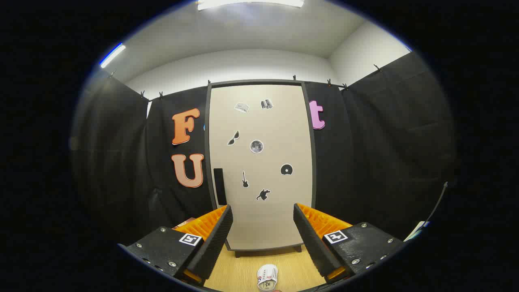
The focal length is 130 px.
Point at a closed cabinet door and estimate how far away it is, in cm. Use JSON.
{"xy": [261, 162], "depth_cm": 41.9}
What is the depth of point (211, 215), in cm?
11.2
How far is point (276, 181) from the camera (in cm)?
41.9
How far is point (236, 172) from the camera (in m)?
0.410
